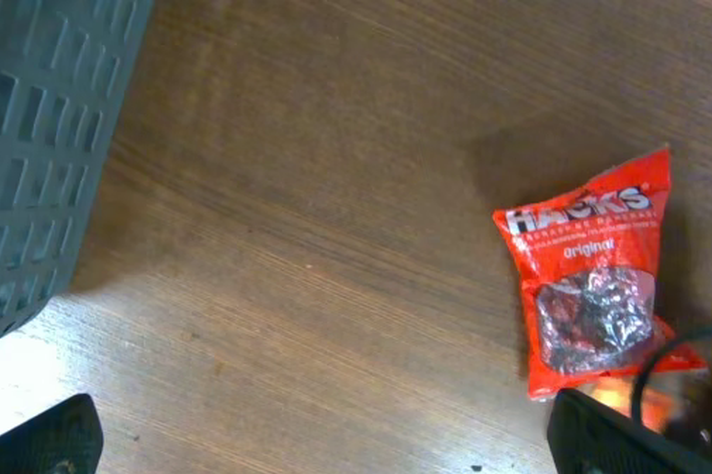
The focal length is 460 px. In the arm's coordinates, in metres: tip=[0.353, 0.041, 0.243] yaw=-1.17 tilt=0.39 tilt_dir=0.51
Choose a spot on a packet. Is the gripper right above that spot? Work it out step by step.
Packet: pixel (582, 237)
Spot straight below the gripper: (341, 276)
Offset right in the image ≈ 0.165 m
Offset up in the image ≈ 0.033 m
Image right, in the arm's axes = (cos(yaw), sin(yaw)) = (cos(-1.17), sin(-1.17)) = (0.390, -0.921)
Image up, in the arm's axes = (-sin(yaw), cos(yaw)) = (0.921, 0.390)
Move = offset right × image right + offset up × image up = 0.165 × (0.390, -0.921) + 0.033 × (0.921, 0.390) = (0.095, -0.139) m
Target = tip + move = (0.353, 0.041) + (0.095, -0.139) = (0.448, -0.098) m
Length of the move = √(0.095² + (-0.139)²) = 0.168 m
Lined up (within 0.02 m)? 0.168 ≥ 0.02, so no
